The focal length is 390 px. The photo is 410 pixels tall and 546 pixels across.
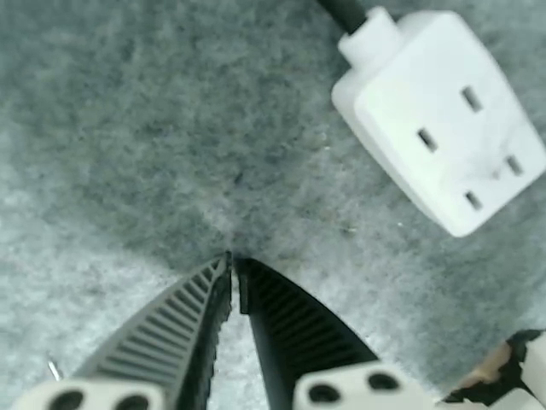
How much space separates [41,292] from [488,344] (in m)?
0.156

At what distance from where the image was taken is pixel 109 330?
11.0 centimetres

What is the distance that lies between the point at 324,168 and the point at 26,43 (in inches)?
2.69

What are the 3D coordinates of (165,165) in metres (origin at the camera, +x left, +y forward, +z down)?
(0.023, 0.090, -0.008)

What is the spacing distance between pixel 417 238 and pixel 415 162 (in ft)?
0.139

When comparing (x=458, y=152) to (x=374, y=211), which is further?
(x=374, y=211)

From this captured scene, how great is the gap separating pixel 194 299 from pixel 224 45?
0.058m

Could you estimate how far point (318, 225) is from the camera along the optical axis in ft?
0.350

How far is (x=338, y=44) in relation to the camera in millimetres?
83

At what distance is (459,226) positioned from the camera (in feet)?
0.296

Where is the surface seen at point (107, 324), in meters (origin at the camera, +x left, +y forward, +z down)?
(0.044, 0.109, 0.034)

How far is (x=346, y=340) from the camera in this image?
0.279 feet

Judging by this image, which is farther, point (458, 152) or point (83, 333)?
point (83, 333)

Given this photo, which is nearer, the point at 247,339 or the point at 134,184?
the point at 134,184

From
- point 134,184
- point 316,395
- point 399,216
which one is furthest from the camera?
point 399,216

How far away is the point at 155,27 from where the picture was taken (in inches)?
2.97

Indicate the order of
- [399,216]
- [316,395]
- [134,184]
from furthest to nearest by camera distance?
1. [399,216]
2. [134,184]
3. [316,395]

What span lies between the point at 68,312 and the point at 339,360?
7.2cm

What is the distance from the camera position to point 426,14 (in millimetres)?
76

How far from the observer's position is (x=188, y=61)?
80 mm

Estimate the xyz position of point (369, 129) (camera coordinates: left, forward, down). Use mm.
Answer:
(-21, 79, -15)

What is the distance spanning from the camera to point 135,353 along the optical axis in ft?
0.262

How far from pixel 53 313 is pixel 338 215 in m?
0.080
